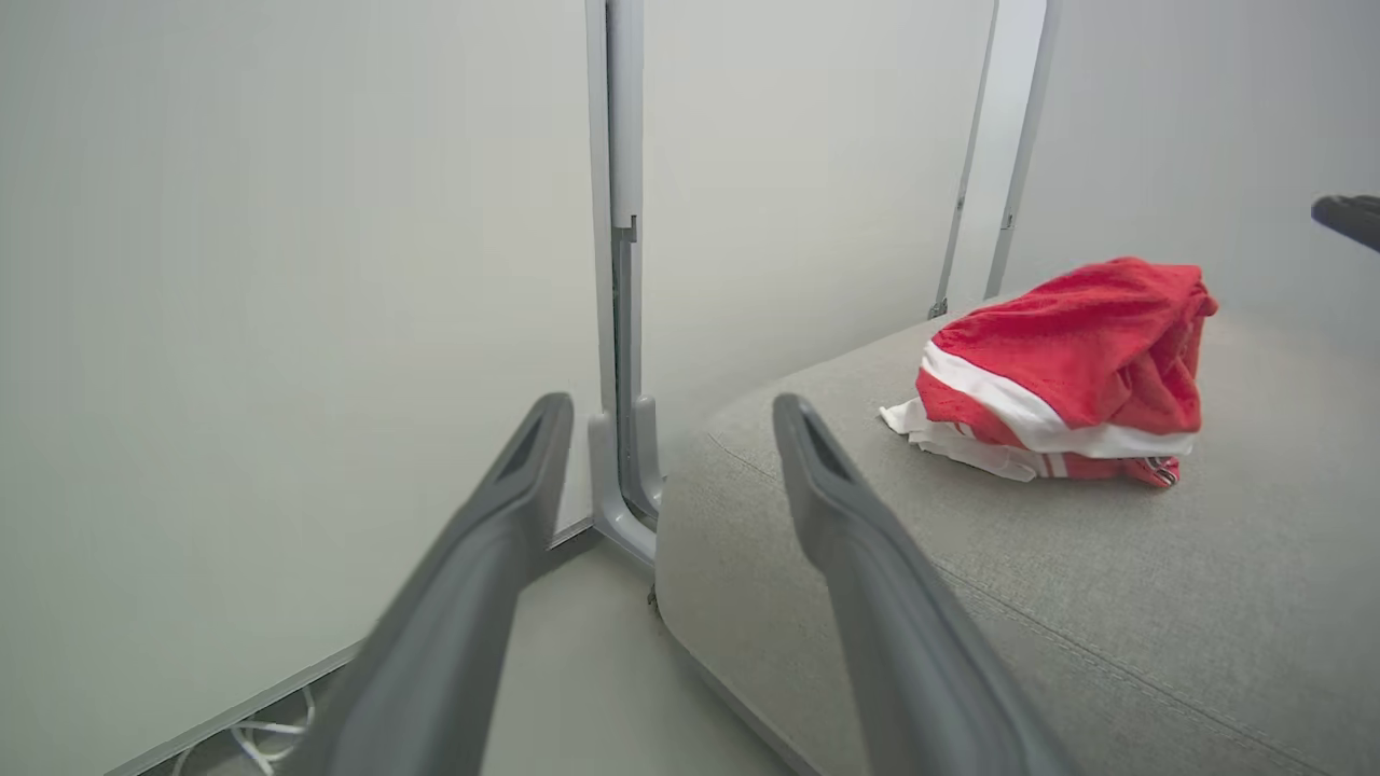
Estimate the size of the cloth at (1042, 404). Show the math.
Real size ≈ 14.5 cm
Endpoints: (1032, 478), (1060, 277)
Size in the image = √((1060 − 1032)² + (478 − 277)²) = 203 px
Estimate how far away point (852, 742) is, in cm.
38.2
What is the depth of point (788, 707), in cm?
42.8
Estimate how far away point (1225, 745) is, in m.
0.235
